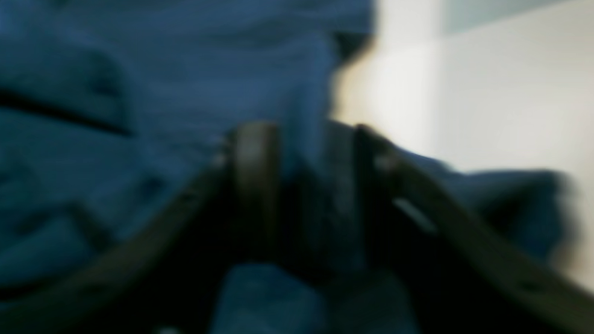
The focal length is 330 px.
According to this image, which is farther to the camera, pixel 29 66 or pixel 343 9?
pixel 343 9

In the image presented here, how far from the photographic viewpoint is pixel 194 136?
0.438 ft

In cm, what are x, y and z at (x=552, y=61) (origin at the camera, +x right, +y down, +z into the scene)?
(14.5, -6.0, 18.0)

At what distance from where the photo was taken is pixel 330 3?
6.83 inches

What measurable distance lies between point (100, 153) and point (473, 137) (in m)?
0.169

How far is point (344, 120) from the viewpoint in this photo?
0.162 m

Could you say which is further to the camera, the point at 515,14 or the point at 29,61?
the point at 515,14

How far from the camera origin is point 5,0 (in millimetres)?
141

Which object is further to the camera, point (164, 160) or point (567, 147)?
point (567, 147)

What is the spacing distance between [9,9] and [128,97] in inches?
2.37

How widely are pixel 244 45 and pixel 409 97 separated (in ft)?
0.279

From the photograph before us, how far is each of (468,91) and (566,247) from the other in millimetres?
91

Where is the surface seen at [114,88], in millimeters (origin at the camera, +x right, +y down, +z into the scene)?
(-73, -32, 138)

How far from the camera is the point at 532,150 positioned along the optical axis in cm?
16.4

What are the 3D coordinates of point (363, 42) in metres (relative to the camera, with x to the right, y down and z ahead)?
(0.035, -0.066, 0.174)

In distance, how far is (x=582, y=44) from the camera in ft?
0.605

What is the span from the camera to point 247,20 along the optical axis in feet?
0.512

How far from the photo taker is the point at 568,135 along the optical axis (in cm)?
16.8

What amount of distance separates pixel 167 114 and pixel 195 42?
0.125 feet

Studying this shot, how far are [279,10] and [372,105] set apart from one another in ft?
0.208

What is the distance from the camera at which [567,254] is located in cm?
15.0
